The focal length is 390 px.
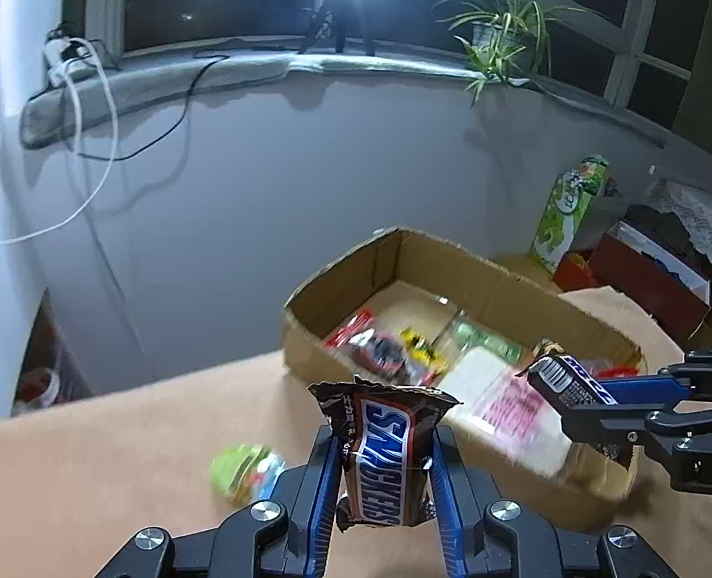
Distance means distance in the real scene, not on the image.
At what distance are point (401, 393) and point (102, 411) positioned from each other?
10.21 inches

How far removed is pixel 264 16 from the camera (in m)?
1.04

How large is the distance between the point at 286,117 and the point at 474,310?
1.370ft

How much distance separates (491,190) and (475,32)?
0.35 m

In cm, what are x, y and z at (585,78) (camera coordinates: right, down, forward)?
(112.0, -112.0, 152.1)

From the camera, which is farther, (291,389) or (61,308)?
(61,308)

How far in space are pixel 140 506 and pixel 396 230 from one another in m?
0.31

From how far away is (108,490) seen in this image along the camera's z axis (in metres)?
0.20

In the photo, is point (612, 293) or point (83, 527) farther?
point (612, 293)

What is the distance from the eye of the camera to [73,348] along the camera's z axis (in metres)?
0.64

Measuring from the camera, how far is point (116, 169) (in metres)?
0.50

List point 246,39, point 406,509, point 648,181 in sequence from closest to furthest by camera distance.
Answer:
point 406,509 < point 648,181 < point 246,39

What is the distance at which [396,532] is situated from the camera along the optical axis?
0.20m

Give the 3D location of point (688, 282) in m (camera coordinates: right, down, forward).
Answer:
(0.819, -0.046, 0.709)

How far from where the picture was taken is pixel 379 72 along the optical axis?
1.845 feet

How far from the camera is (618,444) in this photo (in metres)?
0.13

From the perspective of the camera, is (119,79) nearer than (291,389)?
No

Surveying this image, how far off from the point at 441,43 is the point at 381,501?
155.4 cm

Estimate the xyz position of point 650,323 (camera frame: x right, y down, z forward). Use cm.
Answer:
(36.7, 3.3, 38.7)

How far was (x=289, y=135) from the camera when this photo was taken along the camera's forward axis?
58.2cm

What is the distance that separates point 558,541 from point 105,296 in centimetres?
74.7

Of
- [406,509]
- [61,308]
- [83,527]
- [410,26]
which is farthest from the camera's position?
[410,26]

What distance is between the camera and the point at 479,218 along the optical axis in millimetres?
835
